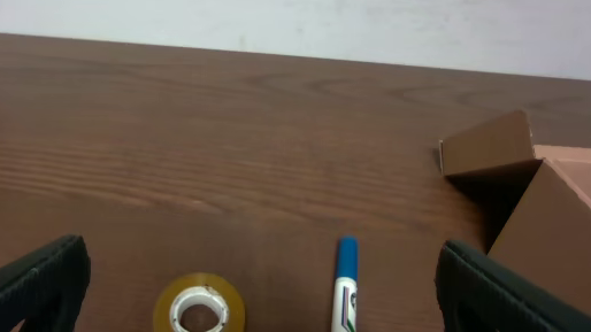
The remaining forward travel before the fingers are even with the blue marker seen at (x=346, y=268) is 12 cm.
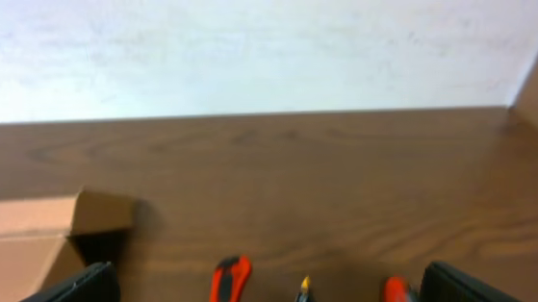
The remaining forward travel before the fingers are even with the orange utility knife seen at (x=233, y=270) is 18 cm.
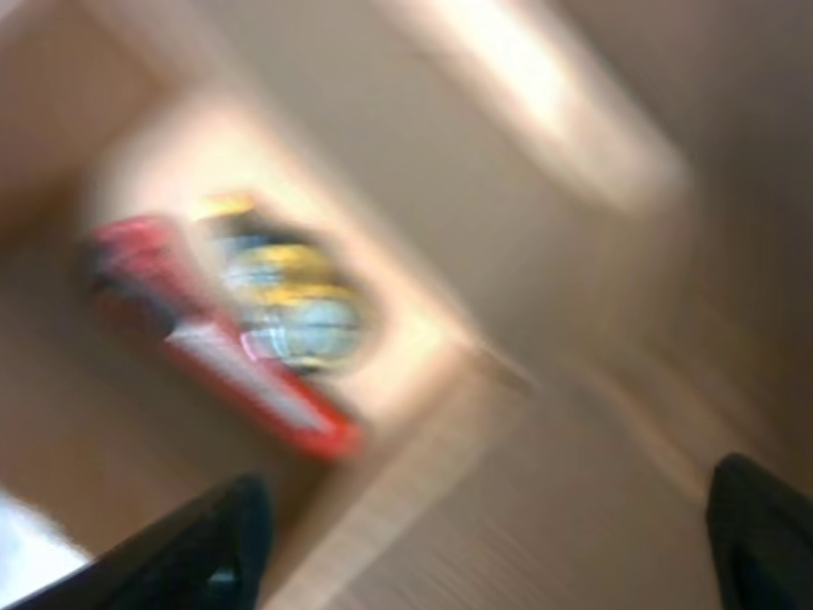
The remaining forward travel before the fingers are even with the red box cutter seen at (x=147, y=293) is 16 cm.
